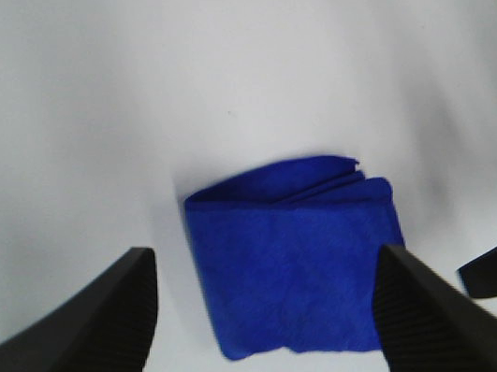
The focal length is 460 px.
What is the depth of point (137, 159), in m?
0.332
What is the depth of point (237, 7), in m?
0.385
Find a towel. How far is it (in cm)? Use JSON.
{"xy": [296, 254], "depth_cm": 33.4}
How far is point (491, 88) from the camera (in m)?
0.492
